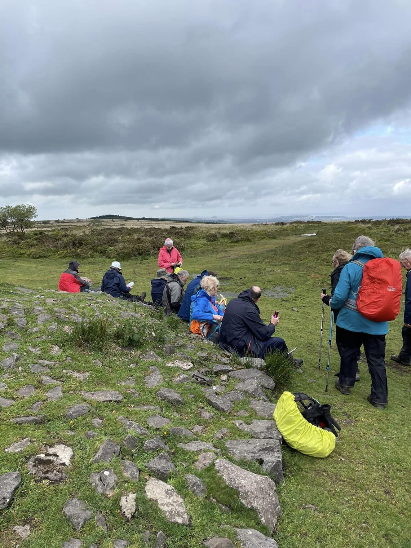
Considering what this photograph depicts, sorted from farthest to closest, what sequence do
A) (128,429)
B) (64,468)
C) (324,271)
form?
(324,271)
(128,429)
(64,468)

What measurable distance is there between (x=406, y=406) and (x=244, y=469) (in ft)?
11.2

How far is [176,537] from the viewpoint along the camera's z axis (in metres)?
2.22

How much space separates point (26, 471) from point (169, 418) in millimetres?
1522

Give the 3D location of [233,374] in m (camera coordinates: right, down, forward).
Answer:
(0.45, 1.61, 4.88)

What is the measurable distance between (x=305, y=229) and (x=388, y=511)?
174ft

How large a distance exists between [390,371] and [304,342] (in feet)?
6.50

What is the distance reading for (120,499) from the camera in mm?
2344

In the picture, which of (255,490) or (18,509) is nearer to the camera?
(18,509)

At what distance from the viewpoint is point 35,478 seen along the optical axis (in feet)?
7.88

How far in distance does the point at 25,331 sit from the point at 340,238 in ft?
102

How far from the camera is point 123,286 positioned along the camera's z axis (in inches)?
383

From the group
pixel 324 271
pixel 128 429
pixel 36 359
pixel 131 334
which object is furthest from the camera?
pixel 324 271

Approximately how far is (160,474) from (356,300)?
3.87m

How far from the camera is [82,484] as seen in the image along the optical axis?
95.5 inches

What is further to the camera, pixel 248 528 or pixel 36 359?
pixel 36 359

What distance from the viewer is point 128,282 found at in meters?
15.6

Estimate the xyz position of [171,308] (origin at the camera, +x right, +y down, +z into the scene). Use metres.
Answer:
(-1.00, 1.00, 8.81)

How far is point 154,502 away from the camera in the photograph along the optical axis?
7.87ft

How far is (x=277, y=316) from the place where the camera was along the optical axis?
20.4 feet

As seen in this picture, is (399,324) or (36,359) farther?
(399,324)

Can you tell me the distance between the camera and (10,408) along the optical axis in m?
3.26

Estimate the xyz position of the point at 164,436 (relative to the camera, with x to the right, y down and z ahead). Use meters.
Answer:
(-0.43, 1.71, 3.20)
